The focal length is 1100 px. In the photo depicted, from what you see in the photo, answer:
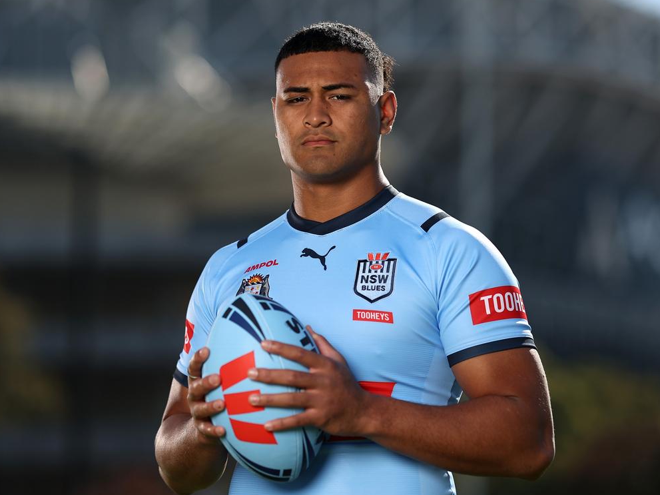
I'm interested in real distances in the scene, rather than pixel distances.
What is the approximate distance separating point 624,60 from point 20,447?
35558 millimetres

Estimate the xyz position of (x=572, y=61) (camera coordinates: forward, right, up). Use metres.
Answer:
(53.50, 11.82, 9.06)

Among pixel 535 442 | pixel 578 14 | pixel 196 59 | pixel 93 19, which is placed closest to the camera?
pixel 535 442

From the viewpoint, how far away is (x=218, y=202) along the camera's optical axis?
169 ft

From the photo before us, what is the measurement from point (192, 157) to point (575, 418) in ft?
54.7

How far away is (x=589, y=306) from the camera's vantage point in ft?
183

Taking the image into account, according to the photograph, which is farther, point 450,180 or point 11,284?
point 450,180

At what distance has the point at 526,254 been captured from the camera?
5369 cm

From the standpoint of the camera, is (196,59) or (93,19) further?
(196,59)

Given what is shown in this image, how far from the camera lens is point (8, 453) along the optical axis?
134 ft

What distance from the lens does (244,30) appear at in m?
51.1

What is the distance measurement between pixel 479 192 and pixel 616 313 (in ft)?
47.9

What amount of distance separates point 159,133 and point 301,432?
3390cm

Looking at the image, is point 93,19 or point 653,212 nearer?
point 93,19

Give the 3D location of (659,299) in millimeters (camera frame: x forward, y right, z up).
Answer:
(64134, 19268, -3036)

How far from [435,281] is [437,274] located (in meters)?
0.02

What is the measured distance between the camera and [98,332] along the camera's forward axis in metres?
44.2

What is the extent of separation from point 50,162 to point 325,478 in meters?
42.3

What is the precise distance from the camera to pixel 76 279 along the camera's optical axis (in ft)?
144

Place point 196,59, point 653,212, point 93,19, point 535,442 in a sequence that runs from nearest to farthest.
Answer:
1. point 535,442
2. point 93,19
3. point 196,59
4. point 653,212

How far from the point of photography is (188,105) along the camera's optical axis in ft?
111

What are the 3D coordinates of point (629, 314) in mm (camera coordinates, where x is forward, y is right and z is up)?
(59018, 16118, -3582)

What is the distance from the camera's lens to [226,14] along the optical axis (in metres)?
51.2
